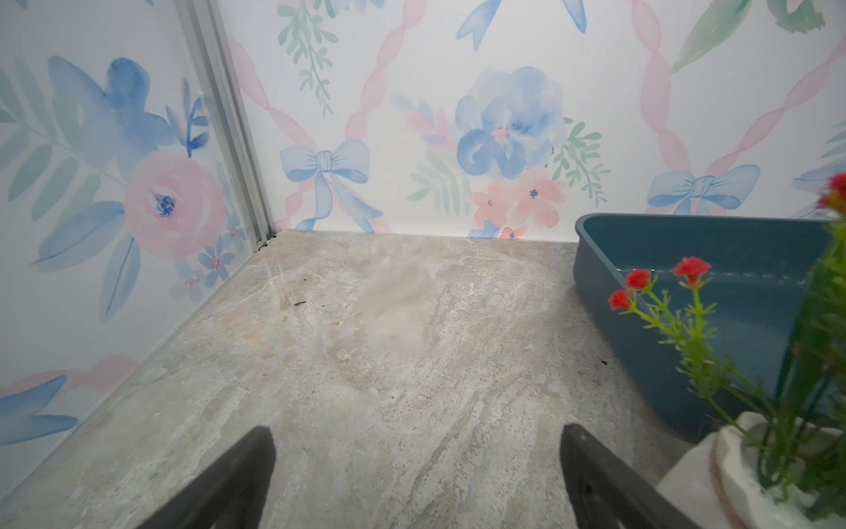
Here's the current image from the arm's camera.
Q1. Find the left/right offset of the potted gypsophila relative to the tips of the gripper. A rough figure will do. Use a full sentence.
A1. The horizontal offset in the image from the tool tip to the potted gypsophila is 15 centimeters right.

Q2. In the tool frame, what's the up-or-down component of the offset to the potted gypsophila from the tool axis? A rough figure will do. Use a full sentence.
A2. From the hand camera's perspective, the potted gypsophila is offset from the gripper centerline by 5 centimeters down.

